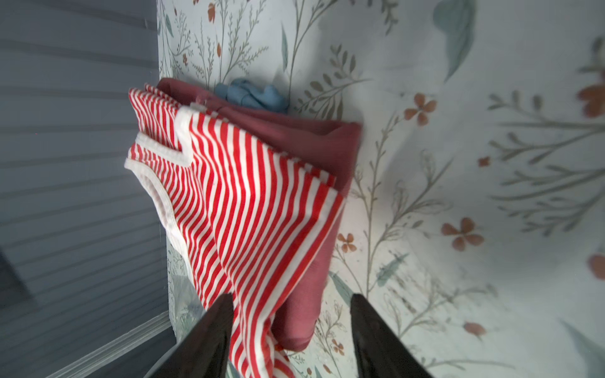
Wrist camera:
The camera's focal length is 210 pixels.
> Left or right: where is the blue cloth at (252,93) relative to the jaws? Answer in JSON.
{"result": "left"}
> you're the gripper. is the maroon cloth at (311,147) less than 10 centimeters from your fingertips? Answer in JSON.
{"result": true}
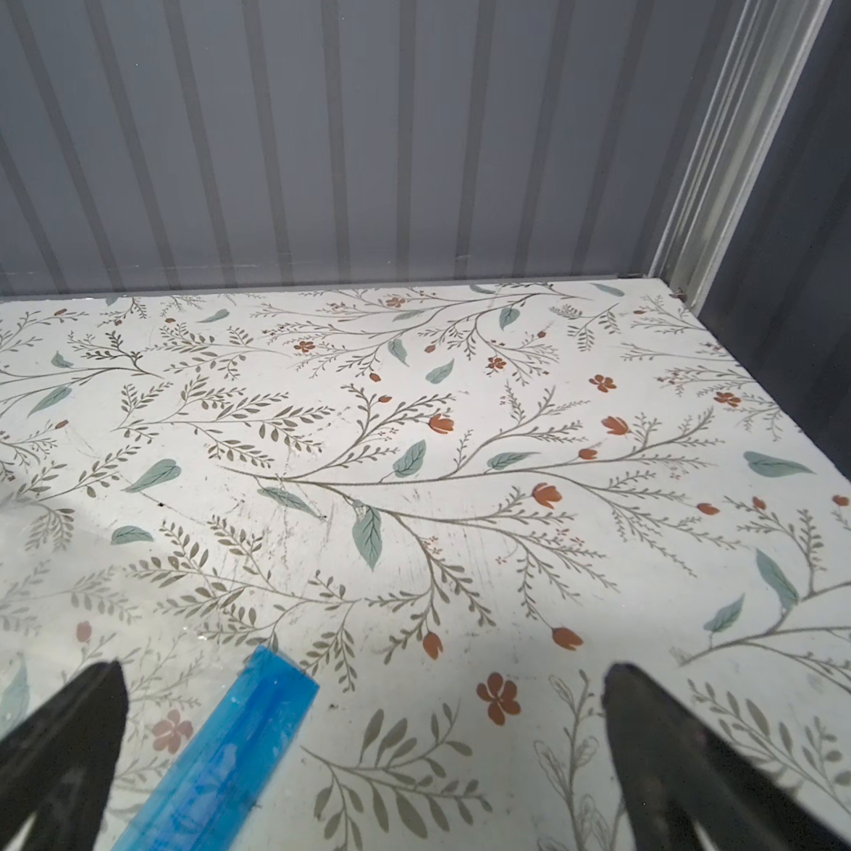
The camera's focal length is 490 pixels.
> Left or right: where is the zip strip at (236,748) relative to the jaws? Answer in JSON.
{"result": "left"}
